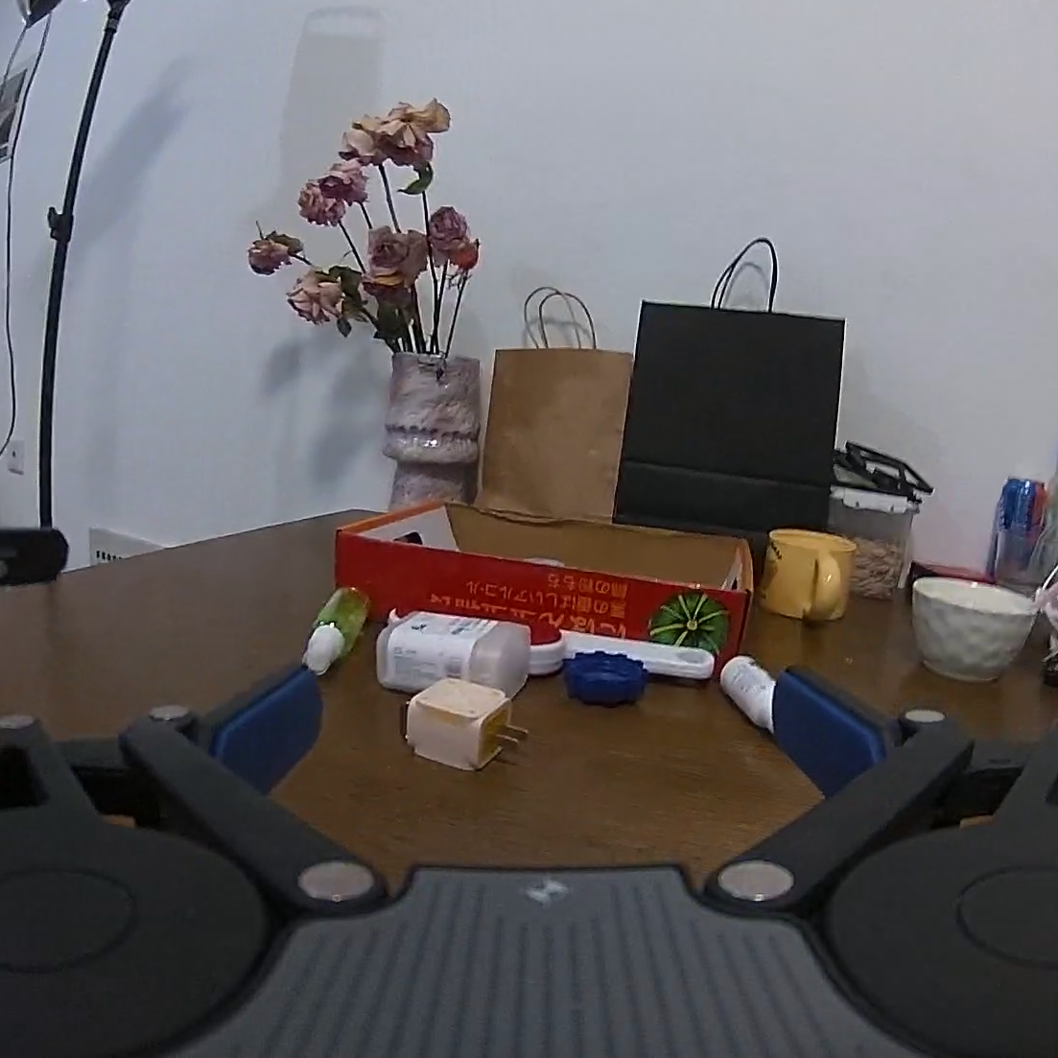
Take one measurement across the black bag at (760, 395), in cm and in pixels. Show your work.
Real size ≈ 24.9 cm
Edges: (631, 379), (838, 405)
Apparent size = √((838 − 631)² + (405 − 379)²) = 209 px
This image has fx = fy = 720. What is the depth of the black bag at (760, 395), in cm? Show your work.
Depth = focal length × real size / apparent size = 720 × 24.9 / 209 = 85.8 cm
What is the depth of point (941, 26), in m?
0.745
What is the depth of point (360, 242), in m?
1.055
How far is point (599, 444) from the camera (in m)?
0.901
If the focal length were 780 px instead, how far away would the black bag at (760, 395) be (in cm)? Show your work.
Depth = focal length × real size / apparent size = 780 × 24.9 / 209 = 92.9 cm
